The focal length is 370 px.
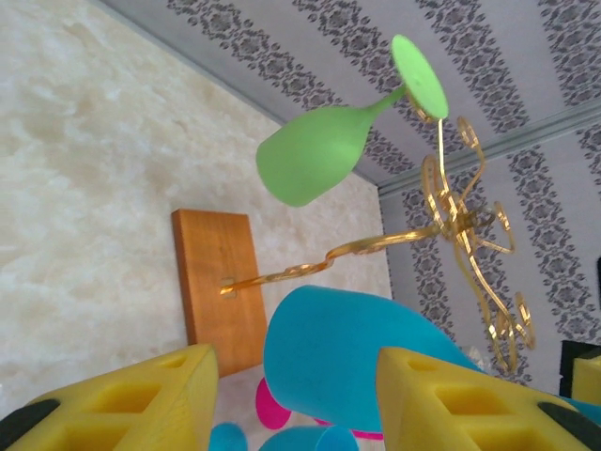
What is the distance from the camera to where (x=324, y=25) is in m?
0.566

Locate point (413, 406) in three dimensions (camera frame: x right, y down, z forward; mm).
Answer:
(22, 32, 67)

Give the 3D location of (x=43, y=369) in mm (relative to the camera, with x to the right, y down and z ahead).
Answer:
(-225, 126, 327)

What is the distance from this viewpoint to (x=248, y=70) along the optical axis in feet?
2.103

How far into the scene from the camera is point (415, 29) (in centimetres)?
57.9

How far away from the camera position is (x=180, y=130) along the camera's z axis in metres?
0.526

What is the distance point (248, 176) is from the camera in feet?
2.000

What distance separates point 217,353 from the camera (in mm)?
446

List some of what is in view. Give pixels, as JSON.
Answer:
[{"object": "green glass", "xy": [319, 155]}]

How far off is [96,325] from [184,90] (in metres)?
0.357

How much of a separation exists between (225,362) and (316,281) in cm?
26.3

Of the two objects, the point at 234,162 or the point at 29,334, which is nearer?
the point at 29,334

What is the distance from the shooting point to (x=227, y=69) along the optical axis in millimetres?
636

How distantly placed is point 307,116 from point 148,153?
0.785 feet

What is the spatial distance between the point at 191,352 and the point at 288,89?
669mm

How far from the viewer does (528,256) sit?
30.71 inches

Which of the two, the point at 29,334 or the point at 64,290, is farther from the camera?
the point at 64,290

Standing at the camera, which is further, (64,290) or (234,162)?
(234,162)
